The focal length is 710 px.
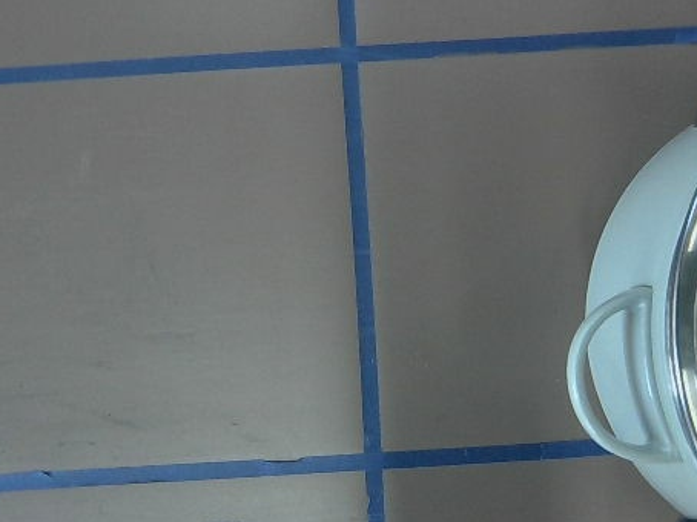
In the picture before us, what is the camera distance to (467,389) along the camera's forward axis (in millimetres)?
407

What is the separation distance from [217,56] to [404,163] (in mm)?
127

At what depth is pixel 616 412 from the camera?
1.065ft

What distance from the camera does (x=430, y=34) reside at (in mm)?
419

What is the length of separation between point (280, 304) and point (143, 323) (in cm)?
8.0

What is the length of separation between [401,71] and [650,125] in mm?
149

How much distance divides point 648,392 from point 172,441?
267mm

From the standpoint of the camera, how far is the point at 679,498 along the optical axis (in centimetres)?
31.9

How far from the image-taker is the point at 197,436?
417 mm

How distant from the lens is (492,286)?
1.342 ft

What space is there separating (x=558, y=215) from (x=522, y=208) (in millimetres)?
21

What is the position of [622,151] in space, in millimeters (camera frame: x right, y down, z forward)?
(160, -64, 407)

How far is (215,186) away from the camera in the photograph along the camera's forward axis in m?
0.424

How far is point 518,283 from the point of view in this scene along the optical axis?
408mm

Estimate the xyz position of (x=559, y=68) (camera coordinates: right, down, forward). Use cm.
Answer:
(12.4, -11.3, 41.2)

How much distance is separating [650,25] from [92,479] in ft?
1.379

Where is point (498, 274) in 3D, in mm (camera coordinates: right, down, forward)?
(87, 8, 409)

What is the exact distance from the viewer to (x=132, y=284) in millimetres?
424
